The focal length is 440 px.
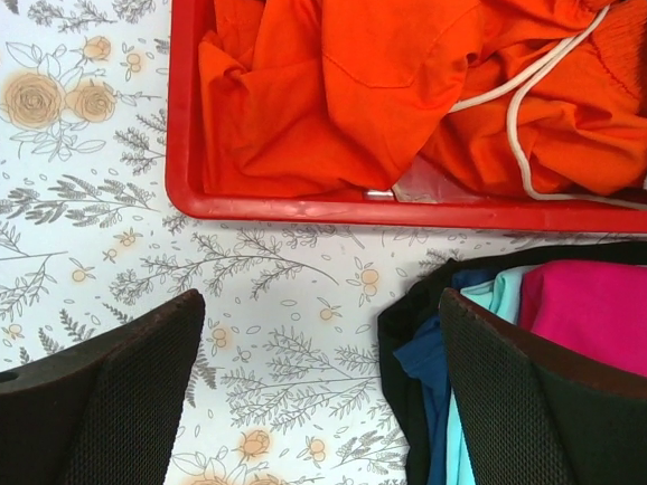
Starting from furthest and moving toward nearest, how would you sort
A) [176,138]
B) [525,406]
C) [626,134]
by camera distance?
[626,134] → [176,138] → [525,406]

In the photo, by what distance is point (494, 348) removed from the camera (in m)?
0.102

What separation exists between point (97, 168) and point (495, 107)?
27.5 centimetres

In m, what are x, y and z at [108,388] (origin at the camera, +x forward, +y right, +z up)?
(0.086, -0.042, -0.029)

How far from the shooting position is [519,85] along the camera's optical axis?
287 millimetres

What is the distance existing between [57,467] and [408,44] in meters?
0.252

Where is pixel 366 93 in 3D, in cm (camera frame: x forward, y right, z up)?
(26.0, 2.6, 8.8)

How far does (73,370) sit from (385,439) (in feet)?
0.951

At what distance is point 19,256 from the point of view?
30.3cm

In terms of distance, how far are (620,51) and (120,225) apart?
1.204 feet

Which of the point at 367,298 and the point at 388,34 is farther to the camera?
the point at 367,298

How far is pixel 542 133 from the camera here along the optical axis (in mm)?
283

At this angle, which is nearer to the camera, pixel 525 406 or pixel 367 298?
pixel 525 406

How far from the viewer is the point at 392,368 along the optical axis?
0.311 metres

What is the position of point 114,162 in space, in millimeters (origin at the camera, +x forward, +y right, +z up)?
(311, -148, 57)

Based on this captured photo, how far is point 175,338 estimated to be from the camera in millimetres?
123

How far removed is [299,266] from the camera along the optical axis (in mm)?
322

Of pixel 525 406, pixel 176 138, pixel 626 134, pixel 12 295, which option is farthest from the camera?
pixel 12 295

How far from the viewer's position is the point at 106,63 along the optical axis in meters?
0.311

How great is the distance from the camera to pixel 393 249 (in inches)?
12.95

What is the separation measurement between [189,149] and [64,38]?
0.160 metres

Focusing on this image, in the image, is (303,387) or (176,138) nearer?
(176,138)
